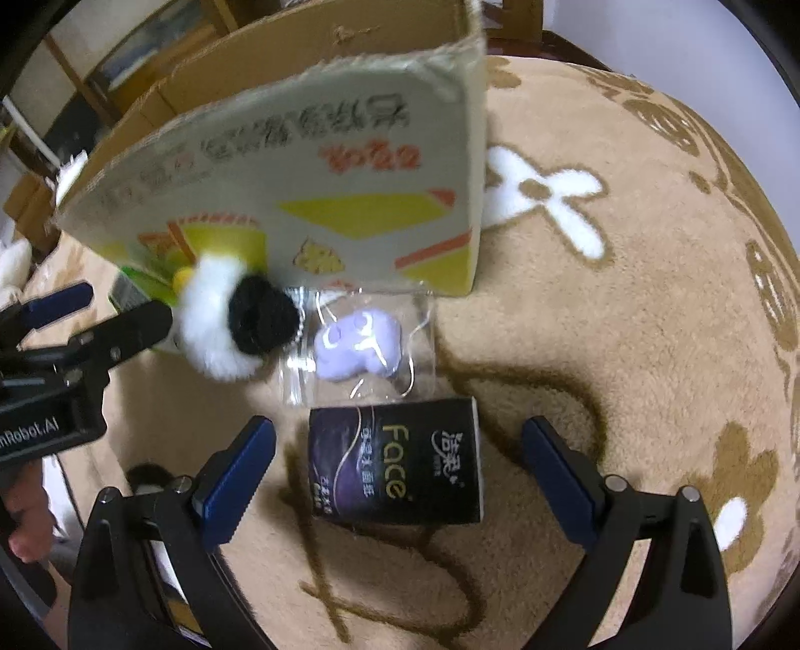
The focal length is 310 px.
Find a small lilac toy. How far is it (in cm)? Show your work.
Position in the image: (362, 341)
Opposite edges: (314, 348), (400, 341)
Span in pixels = sqrt((400 - 314)^2 + (348 - 341)^2) = 86 px
Actual span: about 3.9 cm
Depth = focal length * actual span / span in pixels = 310 * 3.9 / 86 = 14.1 cm
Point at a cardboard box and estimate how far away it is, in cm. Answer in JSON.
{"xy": [340, 170], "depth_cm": 7.0}
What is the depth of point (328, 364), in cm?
13.2
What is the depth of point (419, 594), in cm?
9.8
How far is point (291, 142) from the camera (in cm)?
6.1
